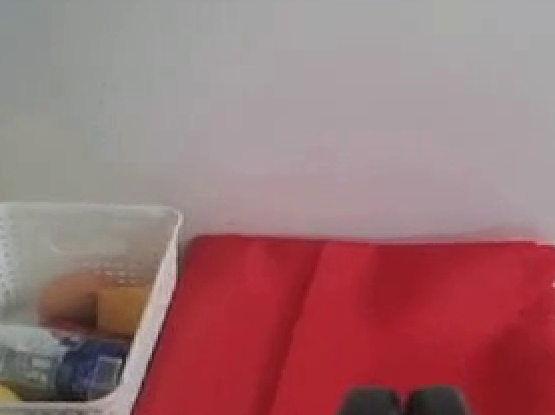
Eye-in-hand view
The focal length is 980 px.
Q1. the depth at the surface at x=550, y=314? (in centimeters)
A1. 73.0 cm.

Q2. Tell me the distance from the viewpoint to the cloth at x=264, y=348. (in centimeters)
A2. 70.3 cm.

Q3. Please report the distance between the lens and the surface at x=274, y=384. (in centimeters)
A3. 67.1 cm.

Q4. what depth is the surface at x=98, y=106 at
(in centimeters)
A4. 76.6 cm.

Q5. Determine whether the surface at x=74, y=300 is positioned at a distance of less than 40 cm from the camera. True or false?
A5. False.

Q6. how far away is the surface at x=140, y=20 from the camera in this shot
(in centimeters)
A6. 72.3 cm.

Q7. what is distance of the surface at x=70, y=208 to the camera
(in centimeters)
A7. 75.1 cm.

Q8. Could you estimate how far the surface at x=304, y=210 is from the camera? (in centimeters)
A8. 79.5 cm.

